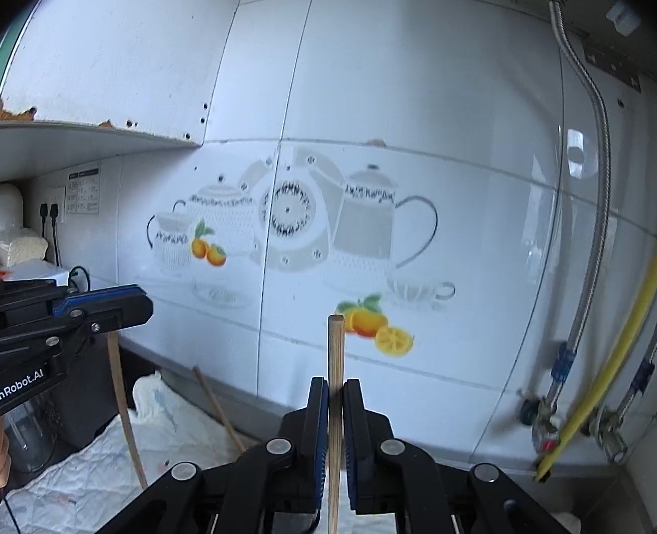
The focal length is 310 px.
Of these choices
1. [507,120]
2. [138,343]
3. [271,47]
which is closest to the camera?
[507,120]

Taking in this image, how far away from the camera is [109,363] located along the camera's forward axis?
1.373 feet

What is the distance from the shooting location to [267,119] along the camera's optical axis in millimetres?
355

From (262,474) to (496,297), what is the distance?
321mm

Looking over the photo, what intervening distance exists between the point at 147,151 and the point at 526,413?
679 millimetres

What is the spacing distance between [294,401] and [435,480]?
0.384 m

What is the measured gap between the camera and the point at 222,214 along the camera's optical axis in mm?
393

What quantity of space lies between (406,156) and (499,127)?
11.6 cm

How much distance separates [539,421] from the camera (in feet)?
0.859

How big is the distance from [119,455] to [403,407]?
1.499ft

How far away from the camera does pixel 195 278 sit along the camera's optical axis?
424 millimetres

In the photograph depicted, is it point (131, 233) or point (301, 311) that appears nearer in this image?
point (301, 311)

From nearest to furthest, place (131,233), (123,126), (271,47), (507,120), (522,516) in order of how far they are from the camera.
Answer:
(522,516) → (123,126) → (507,120) → (271,47) → (131,233)

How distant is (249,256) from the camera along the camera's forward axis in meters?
0.390

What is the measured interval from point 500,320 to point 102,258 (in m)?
0.689

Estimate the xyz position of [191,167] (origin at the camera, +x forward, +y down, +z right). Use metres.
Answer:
(0.399, -0.150, -0.198)

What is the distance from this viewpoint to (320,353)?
1.254 ft

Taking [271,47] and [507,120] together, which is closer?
[507,120]

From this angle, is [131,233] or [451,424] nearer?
[451,424]

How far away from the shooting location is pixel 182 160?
40.2 cm

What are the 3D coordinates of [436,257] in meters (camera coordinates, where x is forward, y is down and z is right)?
(0.322, -0.012, 0.119)

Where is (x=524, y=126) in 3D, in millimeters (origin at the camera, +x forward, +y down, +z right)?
(268, -168, 218)

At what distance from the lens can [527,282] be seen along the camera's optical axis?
0.961 ft
